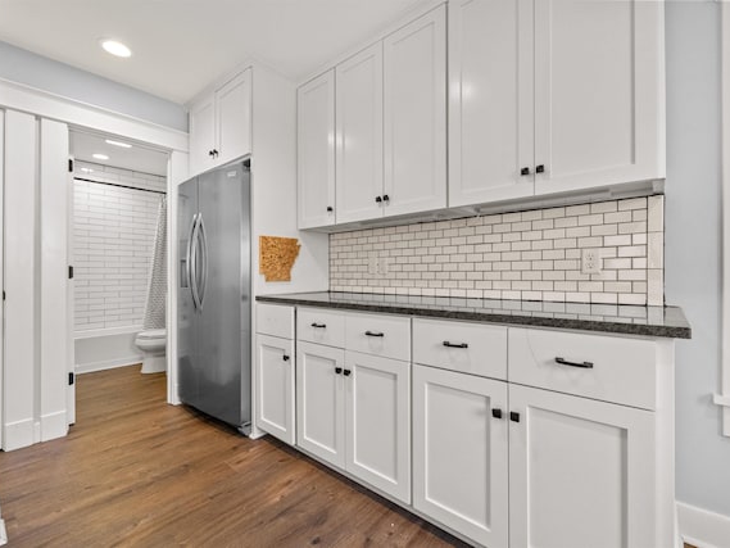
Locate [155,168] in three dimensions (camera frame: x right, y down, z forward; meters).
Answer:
(-2.63, -1.33, 4.68)

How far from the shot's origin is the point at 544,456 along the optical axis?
120cm

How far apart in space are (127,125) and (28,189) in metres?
0.81

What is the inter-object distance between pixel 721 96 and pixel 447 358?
1.46m

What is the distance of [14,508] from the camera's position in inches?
70.9

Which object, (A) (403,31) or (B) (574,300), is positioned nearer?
(B) (574,300)

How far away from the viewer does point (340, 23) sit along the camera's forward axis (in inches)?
81.2

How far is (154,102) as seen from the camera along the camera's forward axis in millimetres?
3029

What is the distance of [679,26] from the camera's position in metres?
1.42

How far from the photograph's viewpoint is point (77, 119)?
2677mm

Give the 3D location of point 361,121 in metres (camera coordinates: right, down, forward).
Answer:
(-0.02, -0.93, 2.21)

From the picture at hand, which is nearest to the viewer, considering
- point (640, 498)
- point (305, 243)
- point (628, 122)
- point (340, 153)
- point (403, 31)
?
point (640, 498)

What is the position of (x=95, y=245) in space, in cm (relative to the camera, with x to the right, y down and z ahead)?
(-317, -33, 440)

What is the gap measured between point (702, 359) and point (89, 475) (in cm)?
306

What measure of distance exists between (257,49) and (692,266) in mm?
2633

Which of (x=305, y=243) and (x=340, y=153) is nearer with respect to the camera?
(x=340, y=153)

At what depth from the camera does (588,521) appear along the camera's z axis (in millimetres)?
1127

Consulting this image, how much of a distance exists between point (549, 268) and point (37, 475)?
298 centimetres

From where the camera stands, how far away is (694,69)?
1.40 metres

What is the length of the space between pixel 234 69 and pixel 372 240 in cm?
156

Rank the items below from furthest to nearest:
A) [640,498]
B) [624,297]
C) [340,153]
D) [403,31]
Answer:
[340,153] > [403,31] > [624,297] > [640,498]

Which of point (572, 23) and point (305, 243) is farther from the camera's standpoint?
point (305, 243)

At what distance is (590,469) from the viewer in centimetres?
112
